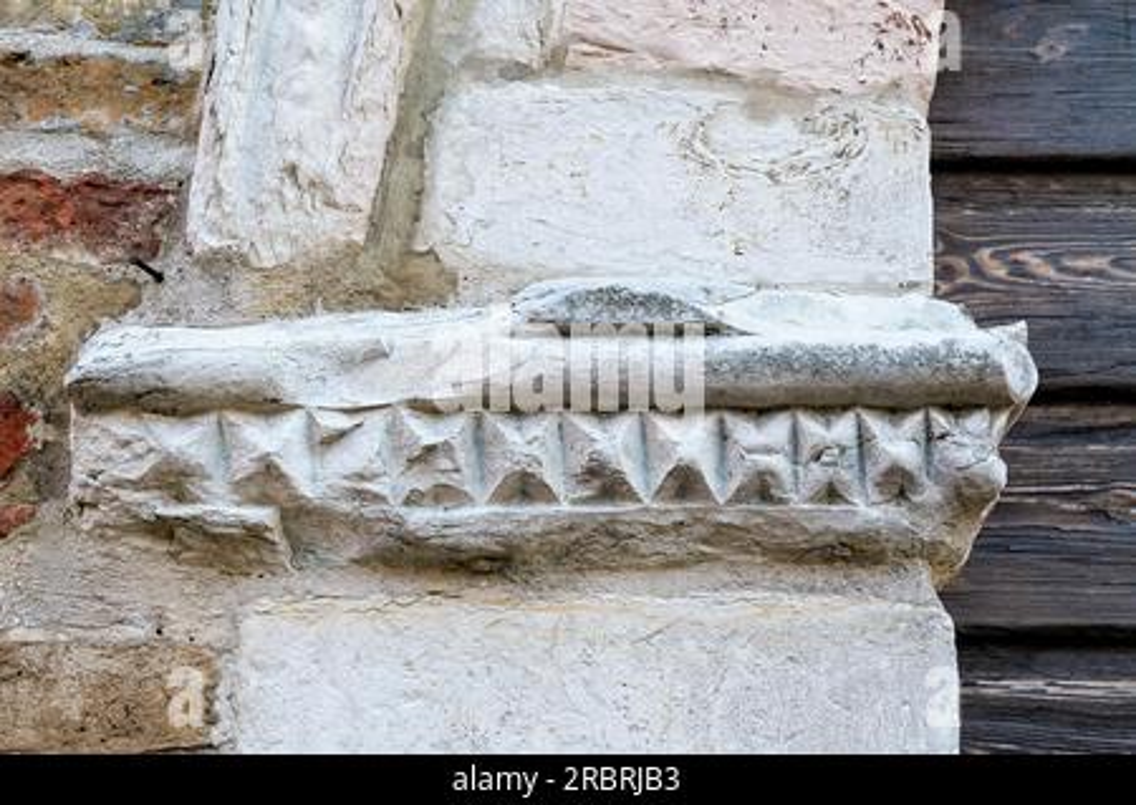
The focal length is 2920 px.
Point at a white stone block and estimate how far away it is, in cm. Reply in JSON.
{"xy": [599, 672], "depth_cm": 162.3}
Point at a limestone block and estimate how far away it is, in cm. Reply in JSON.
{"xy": [554, 470], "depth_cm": 162.4}
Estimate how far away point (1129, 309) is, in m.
2.061
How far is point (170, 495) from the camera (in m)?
1.628
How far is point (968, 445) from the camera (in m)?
1.636
